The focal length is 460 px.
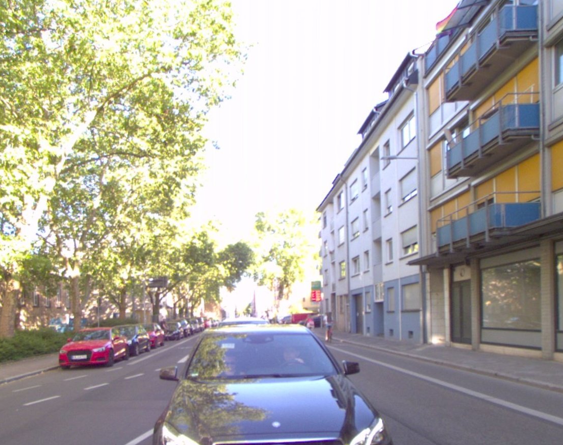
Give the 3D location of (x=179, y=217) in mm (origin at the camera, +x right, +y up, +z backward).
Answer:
(-7194, 198, -32267)

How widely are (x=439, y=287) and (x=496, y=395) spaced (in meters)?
12.2

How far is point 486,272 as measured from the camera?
1725cm

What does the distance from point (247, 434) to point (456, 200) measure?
18.3m

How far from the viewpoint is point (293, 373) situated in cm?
509

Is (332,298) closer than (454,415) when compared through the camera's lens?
No

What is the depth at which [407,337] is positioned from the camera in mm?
24107

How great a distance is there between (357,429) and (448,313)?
58.0 ft

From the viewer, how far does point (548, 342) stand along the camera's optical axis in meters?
13.4

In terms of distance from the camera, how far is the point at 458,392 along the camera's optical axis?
985 cm

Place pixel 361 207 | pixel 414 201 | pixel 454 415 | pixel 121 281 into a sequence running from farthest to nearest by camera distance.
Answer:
1. pixel 121 281
2. pixel 361 207
3. pixel 414 201
4. pixel 454 415

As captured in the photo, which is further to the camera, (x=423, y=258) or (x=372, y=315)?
(x=372, y=315)

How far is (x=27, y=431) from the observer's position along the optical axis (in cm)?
647

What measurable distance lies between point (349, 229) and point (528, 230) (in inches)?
959

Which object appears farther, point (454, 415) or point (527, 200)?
point (527, 200)

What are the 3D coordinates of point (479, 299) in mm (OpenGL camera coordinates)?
(7056, -2892, -17437)

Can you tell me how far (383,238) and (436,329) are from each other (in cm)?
864

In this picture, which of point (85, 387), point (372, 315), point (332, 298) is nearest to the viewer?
point (85, 387)

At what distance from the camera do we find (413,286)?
78.4 ft

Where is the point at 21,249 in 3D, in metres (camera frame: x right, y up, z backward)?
(-9.58, -0.98, -16.25)

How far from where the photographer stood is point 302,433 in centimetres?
310

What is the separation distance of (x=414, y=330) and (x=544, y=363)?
9777 mm

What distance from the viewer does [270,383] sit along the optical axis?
505 centimetres
